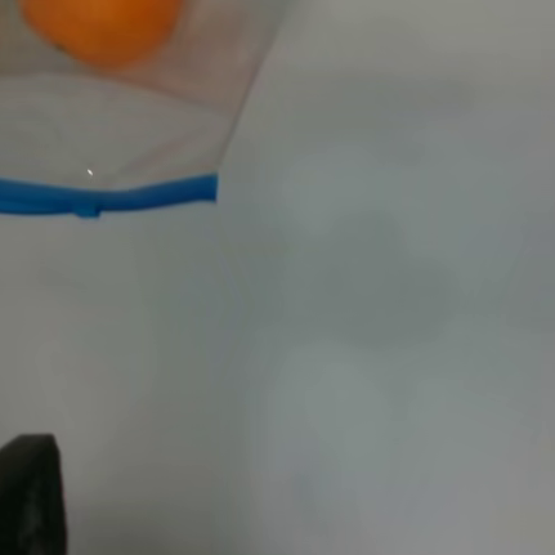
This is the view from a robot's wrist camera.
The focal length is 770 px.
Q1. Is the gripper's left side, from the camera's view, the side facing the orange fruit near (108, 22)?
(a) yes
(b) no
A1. a

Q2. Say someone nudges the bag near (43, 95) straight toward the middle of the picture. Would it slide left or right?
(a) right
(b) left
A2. a

